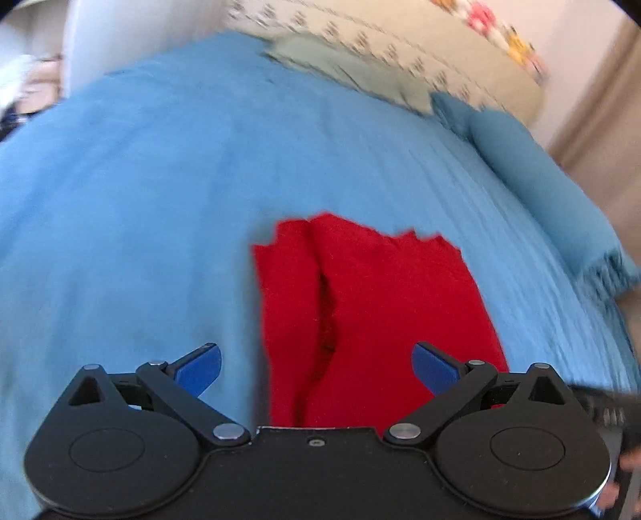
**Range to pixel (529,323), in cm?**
Approx. 34.6 centimetres

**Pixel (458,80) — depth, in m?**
Approx. 1.176 metres

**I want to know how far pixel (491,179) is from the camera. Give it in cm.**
Approx. 78.0 centimetres

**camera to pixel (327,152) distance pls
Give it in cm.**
Approx. 42.1 centimetres

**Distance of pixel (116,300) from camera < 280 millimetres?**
Yes

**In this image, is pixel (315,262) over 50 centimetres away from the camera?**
No

